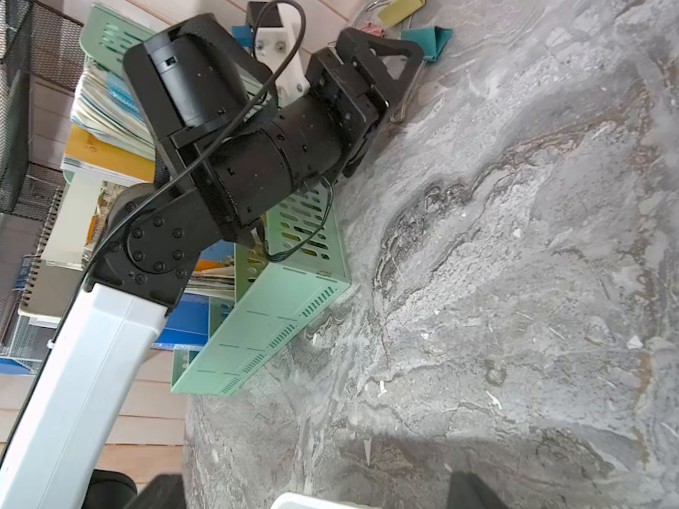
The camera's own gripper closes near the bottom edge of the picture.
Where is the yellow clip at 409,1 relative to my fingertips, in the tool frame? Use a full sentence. In the end effector's frame, the offset from the fingertips to the yellow clip at 409,1 is 8 centimetres right, 14 centimetres up and 39 centimetres forward.
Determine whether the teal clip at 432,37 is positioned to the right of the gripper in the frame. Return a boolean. True
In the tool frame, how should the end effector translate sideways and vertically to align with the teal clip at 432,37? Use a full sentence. Aligning the claw with the teal clip at 432,37 in the gripper's own frame takes 10 centimetres right and 10 centimetres up.
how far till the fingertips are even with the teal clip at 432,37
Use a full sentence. The teal clip at 432,37 lies ahead of the gripper tips, along the gripper axis, by 33 centimetres.
